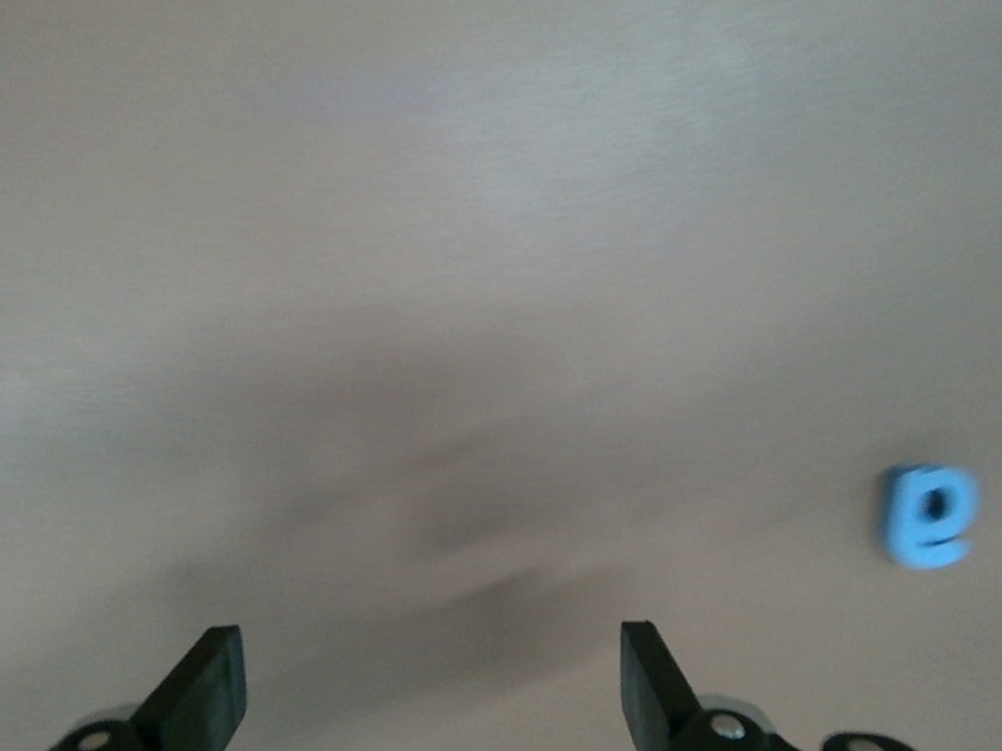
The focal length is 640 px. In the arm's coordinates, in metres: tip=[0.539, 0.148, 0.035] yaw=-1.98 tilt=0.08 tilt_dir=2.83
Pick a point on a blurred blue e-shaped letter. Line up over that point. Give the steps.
Blurred blue e-shaped letter: at (931, 516)
Where the gripper would land: (440, 563)
Error right in the image ~ 0.160 m
Error up in the image ~ 0.011 m
Image right, in the arm's axes = (cos(yaw), sin(yaw)) = (cos(-1.98), sin(-1.98)) = (-0.398, -0.917)
Image up, in the arm's axes = (-sin(yaw), cos(yaw)) = (0.917, -0.398)
Move = error right * image right + error up * image up = 0.160 * (-0.398, -0.917) + 0.011 * (0.917, -0.398) = (-0.054, -0.151) m
New position = tip + move = (0.539, 0.148) + (-0.054, -0.151) = (0.485, -0.003) m
Distance to move = sqrt((-0.054)**2 + (-0.151)**2) = 0.160 m
Lined up before moving (within 0.02 m)? 0.160 >= 0.02, so no
